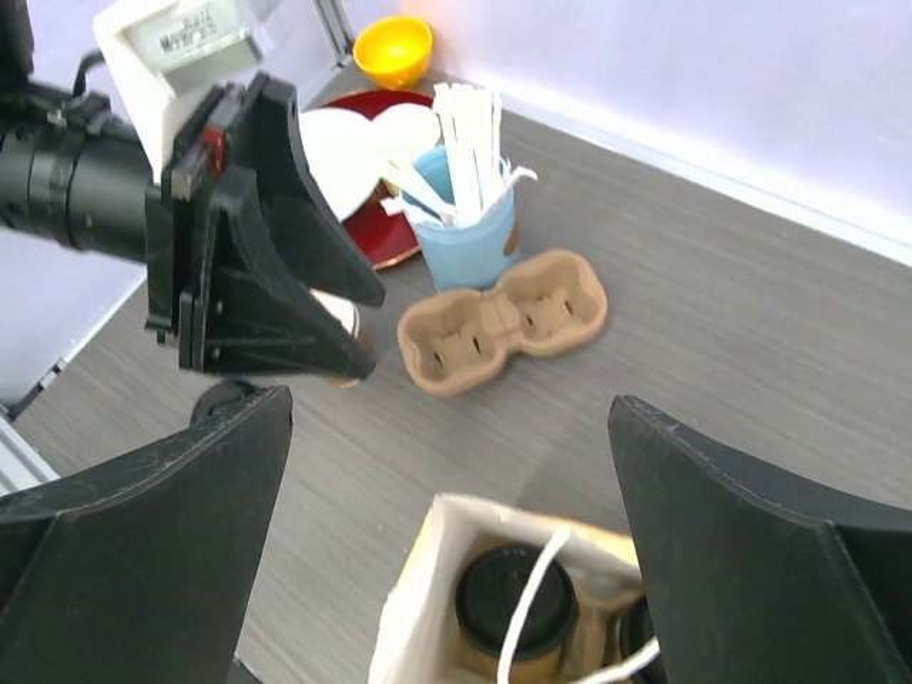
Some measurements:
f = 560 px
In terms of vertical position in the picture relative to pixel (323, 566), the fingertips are further up.
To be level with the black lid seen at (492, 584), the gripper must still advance 4 centimeters.
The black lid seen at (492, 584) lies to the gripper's right.
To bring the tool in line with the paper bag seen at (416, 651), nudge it left.
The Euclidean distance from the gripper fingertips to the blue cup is 41 centimeters.
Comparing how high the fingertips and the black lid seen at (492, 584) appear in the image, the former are higher.
